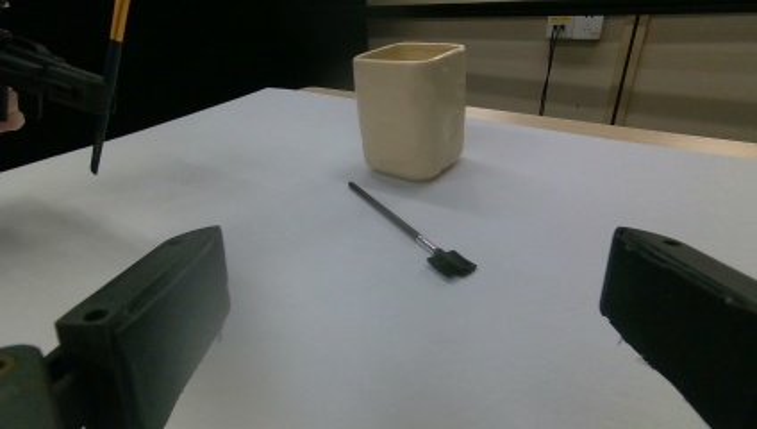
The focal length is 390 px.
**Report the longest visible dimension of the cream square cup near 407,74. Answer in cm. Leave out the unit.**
13.7

